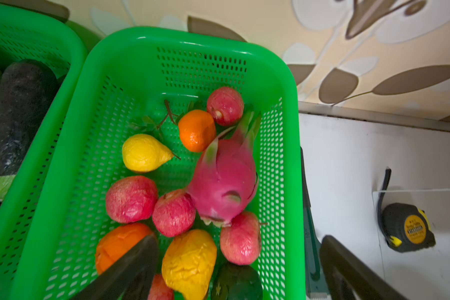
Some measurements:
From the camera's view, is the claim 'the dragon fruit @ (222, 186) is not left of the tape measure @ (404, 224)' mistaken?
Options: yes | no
yes
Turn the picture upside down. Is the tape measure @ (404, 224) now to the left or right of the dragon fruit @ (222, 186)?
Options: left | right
left
